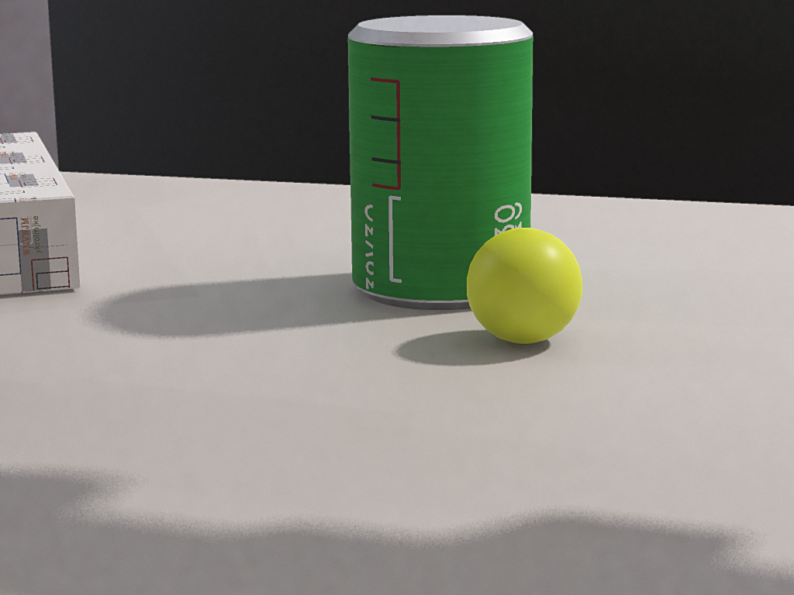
Query: What's the depth to the spot at pixel (202, 163)? Write numbers in words.
Result: one hundred twenty-eight centimetres
Query: What's the depth to the can near (436, 151)? Write numbers in words.
Result: sixty-four centimetres
Query: What's the depth to the ball near (524, 285)? Write numbers in words.
Result: fifty-nine centimetres
Query: What's the depth to the spot at pixel (114, 493)? Write numbers in words.
Result: forty-eight centimetres
Query: What's the depth to the spot at pixel (538, 326)? Write numbers in words.
Result: sixty centimetres
Query: What's the depth to the spot at pixel (452, 180)? Write numbers in words.
Result: sixty-four centimetres
Query: Please report the distance between the lens and the spot at pixel (452, 260). Write numbers in words.
Result: sixty-five centimetres
